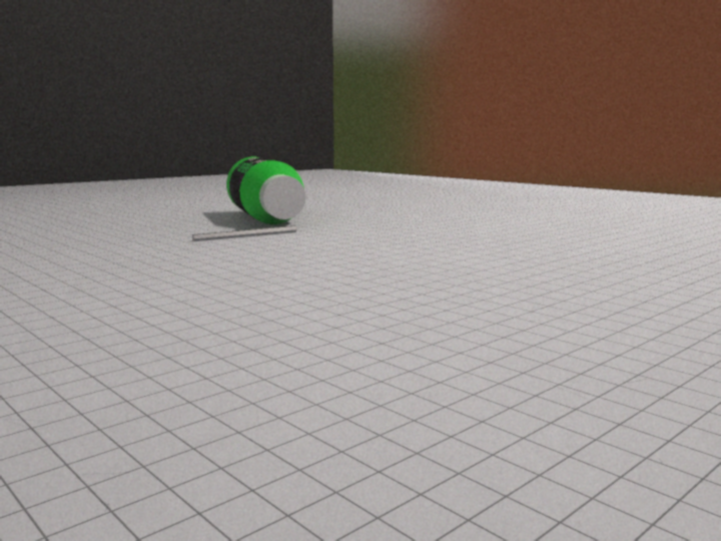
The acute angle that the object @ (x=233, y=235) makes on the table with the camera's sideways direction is 32°.
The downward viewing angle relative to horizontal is 12°.
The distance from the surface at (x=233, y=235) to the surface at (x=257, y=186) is 2.1 in.
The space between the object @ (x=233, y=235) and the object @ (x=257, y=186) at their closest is 0.3 in.
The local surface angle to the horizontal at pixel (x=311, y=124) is 90°.
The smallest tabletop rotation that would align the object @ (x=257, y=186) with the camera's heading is 20°.
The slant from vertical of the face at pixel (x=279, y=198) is 0°.
